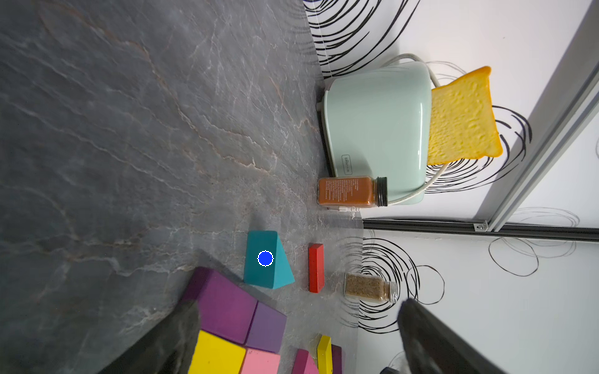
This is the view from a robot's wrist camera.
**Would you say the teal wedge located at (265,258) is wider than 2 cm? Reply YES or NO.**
YES

